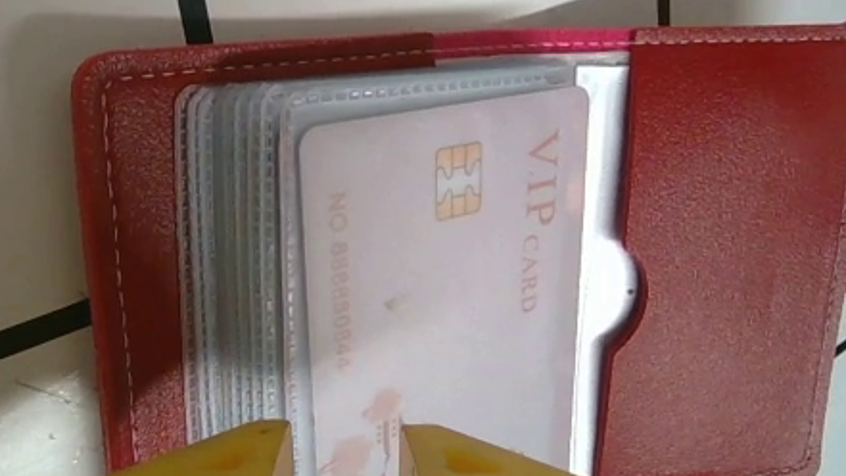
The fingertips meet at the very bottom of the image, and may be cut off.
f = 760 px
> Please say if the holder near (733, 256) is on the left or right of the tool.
Right.
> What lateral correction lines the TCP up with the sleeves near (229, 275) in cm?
1.6 cm to the left.
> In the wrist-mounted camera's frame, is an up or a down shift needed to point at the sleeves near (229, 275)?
Up.
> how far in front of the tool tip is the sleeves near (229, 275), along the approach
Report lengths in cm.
1.9 cm.
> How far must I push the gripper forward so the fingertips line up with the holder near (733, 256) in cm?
6.4 cm.
